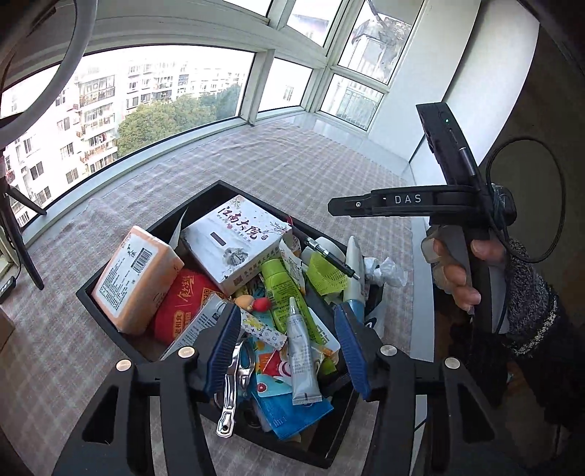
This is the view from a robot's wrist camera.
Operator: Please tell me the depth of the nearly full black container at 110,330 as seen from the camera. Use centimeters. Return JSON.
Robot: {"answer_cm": 17.4}
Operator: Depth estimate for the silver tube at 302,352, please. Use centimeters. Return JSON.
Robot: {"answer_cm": 22.2}
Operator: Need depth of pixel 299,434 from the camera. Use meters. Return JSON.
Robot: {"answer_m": 0.198}
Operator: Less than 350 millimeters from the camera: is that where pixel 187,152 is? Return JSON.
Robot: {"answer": false}
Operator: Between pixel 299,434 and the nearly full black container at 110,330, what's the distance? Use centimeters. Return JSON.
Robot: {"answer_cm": 24.5}
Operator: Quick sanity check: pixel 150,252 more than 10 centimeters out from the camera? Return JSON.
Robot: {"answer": true}
